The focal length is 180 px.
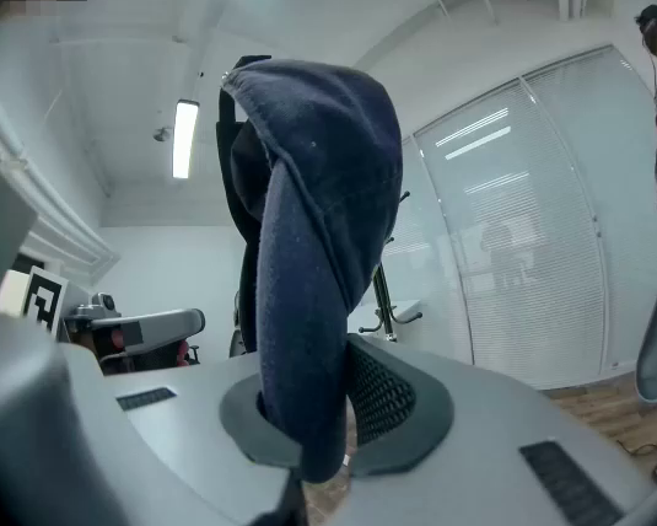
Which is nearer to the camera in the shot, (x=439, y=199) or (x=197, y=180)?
(x=439, y=199)

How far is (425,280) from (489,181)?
0.892m

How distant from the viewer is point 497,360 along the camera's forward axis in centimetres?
97.9

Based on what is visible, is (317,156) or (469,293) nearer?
(317,156)

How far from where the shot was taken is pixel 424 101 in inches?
43.12

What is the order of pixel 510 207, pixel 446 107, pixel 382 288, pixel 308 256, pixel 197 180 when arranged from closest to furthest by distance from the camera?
pixel 308 256
pixel 382 288
pixel 510 207
pixel 446 107
pixel 197 180

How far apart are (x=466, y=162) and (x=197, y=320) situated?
157.2 cm

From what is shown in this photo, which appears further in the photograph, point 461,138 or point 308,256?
point 461,138

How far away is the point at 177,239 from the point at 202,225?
405 mm

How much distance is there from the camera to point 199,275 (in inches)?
92.40

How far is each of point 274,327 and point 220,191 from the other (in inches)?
132.13

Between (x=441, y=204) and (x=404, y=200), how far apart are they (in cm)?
32.0

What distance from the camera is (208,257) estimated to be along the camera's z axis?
8.076 feet

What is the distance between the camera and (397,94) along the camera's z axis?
1.248 metres

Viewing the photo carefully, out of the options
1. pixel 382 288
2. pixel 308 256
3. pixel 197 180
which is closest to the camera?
pixel 308 256

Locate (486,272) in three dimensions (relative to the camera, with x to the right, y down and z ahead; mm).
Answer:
(1084, 81, 1020)

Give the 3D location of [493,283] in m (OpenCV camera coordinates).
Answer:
(1.118, 0.159, 0.994)

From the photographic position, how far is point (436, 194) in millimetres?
1214

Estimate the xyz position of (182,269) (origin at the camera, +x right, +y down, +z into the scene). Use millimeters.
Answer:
(-1995, 118, 2211)

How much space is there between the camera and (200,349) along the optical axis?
7.082 feet

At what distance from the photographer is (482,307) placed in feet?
3.498

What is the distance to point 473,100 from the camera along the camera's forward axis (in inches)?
32.00

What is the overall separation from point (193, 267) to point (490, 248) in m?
3.256
